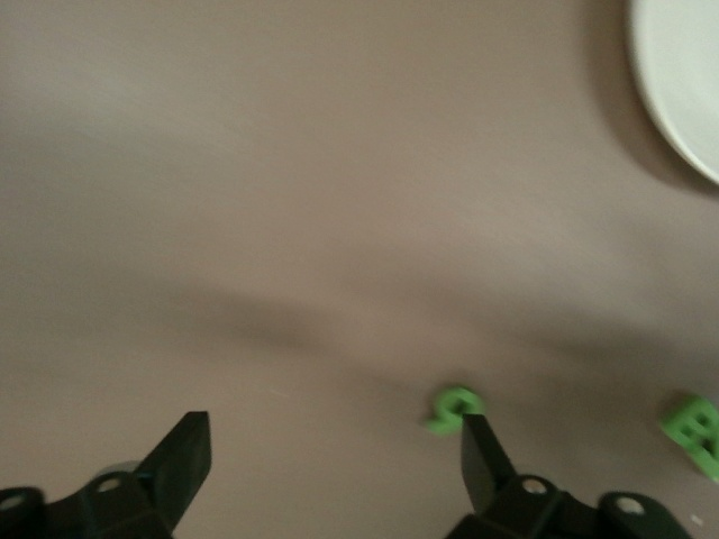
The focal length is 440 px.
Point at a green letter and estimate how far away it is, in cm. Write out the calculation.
Location: (454, 405)
Edges: (427, 425), (474, 393)
Size in pixels = √((474 - 427)² + (425 - 393)²) = 57 px
Real size ≈ 3.5 cm
Depth = focal length × real size / size in pixels = 440 × 3.5 / 57 = 27.0 cm
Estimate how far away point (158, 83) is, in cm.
22.0
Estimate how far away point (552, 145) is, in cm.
24.0
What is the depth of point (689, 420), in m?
0.263
